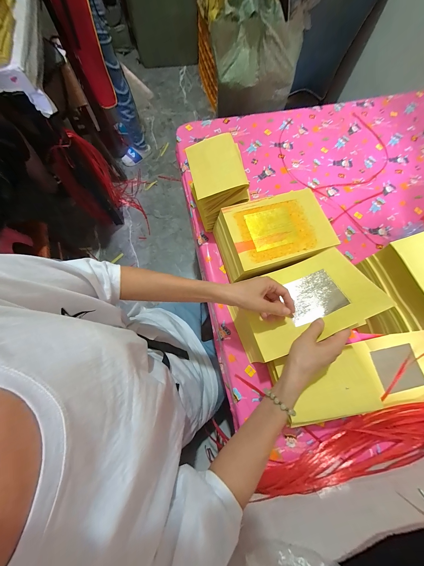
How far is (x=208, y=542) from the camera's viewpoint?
23.6cm

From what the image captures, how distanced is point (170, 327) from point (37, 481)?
48.3 cm

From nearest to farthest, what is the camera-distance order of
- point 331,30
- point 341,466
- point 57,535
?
point 57,535 < point 341,466 < point 331,30

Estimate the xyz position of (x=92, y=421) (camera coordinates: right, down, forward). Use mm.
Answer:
(-110, 128, 184)

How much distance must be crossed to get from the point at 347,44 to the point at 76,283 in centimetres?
153.6

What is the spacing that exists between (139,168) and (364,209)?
151.1cm

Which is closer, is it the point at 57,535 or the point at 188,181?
the point at 57,535

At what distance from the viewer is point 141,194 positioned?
1.453m

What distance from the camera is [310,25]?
848mm

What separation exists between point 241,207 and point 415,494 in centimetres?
60.3

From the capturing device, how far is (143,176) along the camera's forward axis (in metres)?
1.469

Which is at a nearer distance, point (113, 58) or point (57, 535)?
point (57, 535)

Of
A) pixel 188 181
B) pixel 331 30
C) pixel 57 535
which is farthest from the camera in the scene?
pixel 331 30

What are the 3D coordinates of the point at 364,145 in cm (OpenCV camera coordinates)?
(49.2, -44.3, 63.9)

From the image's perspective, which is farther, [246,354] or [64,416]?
[246,354]

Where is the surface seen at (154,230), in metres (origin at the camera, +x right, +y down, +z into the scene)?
(-0.397, -0.363, 1.373)

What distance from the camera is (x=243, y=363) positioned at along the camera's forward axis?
44.9 cm

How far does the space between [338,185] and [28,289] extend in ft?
2.488

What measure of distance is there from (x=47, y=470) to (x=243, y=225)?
43.5 cm

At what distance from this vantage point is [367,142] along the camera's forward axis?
64.0cm

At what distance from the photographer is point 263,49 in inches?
23.16

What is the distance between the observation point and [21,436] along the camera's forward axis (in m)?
0.135

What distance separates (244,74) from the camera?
0.637 meters
